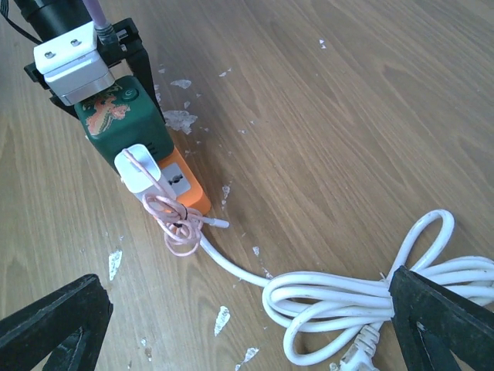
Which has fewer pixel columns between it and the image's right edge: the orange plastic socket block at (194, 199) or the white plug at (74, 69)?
The orange plastic socket block
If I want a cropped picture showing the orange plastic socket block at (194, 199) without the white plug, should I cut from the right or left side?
Left
